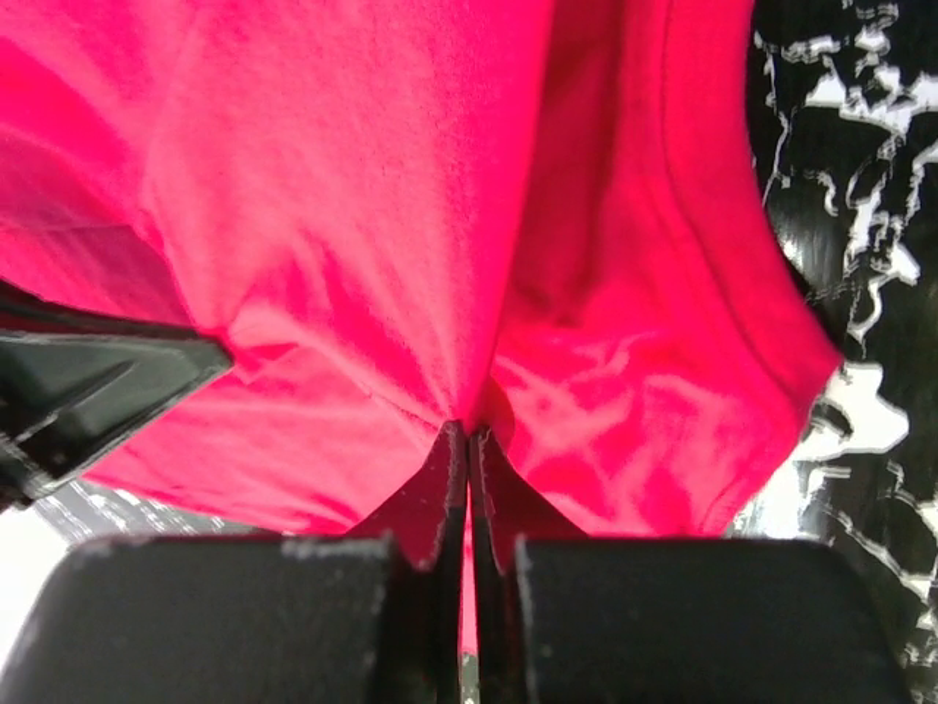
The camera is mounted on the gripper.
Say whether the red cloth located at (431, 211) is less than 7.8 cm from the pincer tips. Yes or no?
yes
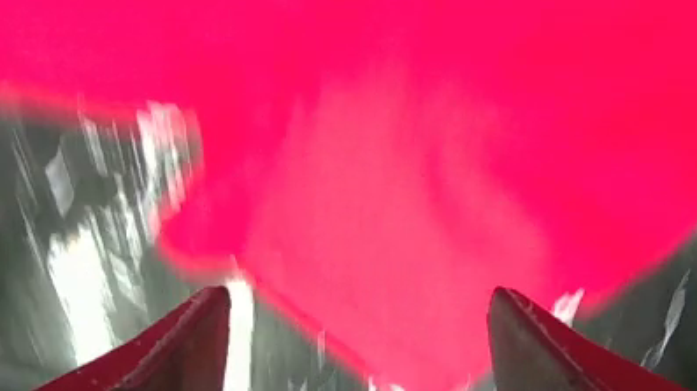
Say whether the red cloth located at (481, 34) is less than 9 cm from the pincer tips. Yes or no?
no
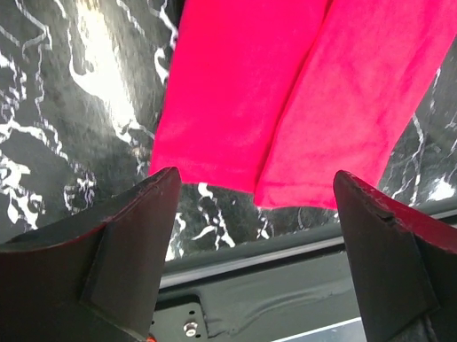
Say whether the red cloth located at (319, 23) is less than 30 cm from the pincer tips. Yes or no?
yes
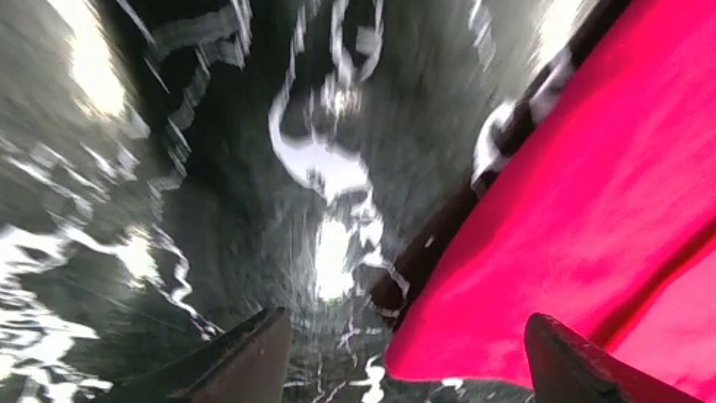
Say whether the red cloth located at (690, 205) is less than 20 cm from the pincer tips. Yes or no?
yes
